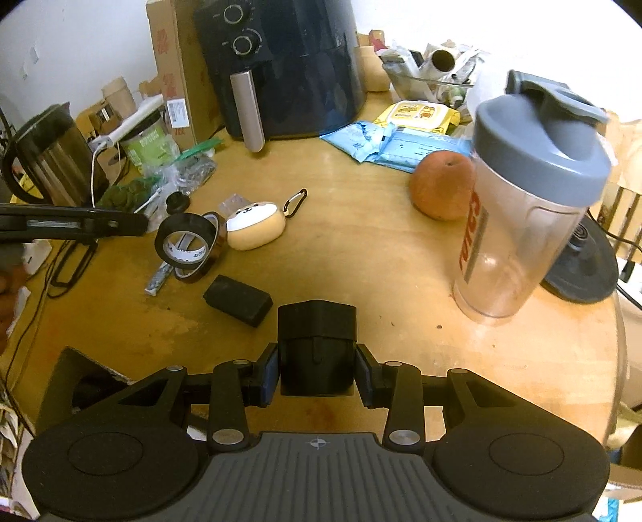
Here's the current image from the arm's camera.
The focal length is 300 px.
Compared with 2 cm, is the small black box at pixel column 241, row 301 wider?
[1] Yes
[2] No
1
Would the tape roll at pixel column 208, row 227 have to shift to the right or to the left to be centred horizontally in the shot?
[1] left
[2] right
2
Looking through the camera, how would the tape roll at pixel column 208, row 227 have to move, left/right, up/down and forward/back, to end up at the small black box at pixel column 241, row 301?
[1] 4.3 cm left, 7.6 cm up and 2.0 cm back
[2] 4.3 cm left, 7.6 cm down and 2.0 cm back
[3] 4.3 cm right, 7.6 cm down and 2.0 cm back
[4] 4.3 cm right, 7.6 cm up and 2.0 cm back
3
